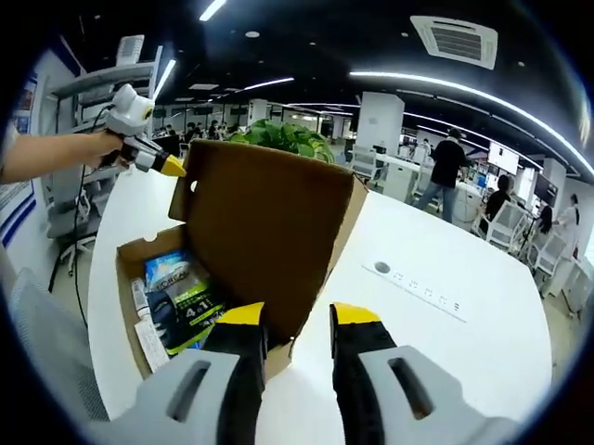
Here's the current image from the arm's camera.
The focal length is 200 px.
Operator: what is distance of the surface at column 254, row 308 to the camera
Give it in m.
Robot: around 0.097 meters
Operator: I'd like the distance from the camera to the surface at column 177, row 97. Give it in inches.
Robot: around 183.8 inches
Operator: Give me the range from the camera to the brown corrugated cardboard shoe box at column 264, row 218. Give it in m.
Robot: around 0.206 meters
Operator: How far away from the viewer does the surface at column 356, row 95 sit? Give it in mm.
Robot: around 4914 millimeters
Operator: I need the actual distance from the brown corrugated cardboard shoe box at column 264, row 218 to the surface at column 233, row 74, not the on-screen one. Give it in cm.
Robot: around 597.9 centimeters
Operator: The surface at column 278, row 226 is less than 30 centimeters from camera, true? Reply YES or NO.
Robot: YES
